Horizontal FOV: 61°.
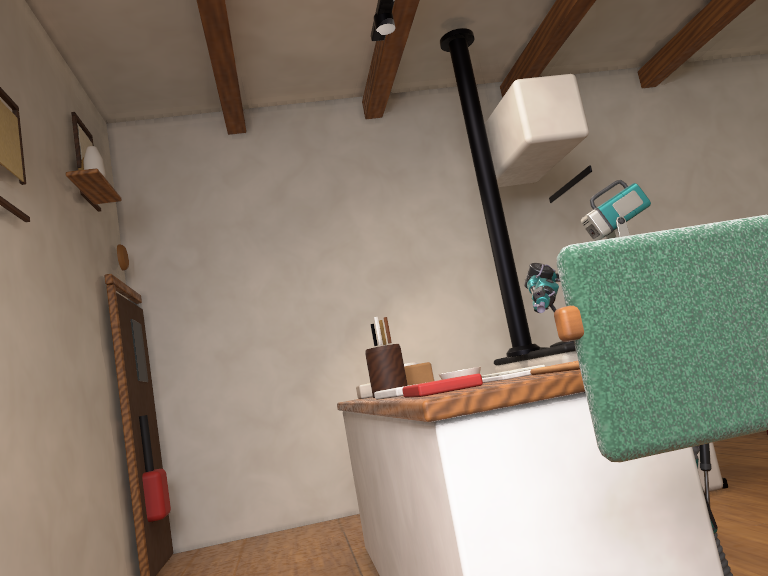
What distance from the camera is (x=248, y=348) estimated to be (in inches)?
205.96

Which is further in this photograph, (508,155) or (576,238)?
(576,238)

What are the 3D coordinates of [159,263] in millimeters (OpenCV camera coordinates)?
(-1825, -199, 5251)

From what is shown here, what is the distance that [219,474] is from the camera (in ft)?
16.507

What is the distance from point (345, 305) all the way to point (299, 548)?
195.0 centimetres

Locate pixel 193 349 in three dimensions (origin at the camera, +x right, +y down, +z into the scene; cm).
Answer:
(-152.5, 49.2, 517.0)

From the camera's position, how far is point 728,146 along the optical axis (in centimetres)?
619.7

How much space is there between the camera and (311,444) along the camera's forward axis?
516.8 centimetres

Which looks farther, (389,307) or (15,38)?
(389,307)

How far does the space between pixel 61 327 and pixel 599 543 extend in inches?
119.73

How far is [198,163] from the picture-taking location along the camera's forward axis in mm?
5442

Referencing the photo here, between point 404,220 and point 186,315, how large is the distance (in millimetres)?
1987

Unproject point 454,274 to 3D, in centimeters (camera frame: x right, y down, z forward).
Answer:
(61.0, -11.7, 558.6)

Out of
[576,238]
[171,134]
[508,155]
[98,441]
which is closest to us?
[98,441]

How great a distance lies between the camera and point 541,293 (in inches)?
78.06

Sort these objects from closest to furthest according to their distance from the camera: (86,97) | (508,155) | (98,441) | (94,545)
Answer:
1. (94,545)
2. (98,441)
3. (508,155)
4. (86,97)

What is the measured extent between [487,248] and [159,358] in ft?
9.483

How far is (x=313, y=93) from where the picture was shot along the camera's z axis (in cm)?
553.5

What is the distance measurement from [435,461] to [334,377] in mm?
3839

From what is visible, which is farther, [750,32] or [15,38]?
[750,32]

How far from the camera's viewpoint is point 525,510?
143.1 centimetres

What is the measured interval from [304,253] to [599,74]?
129.98 inches

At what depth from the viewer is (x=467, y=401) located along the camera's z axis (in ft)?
4.694
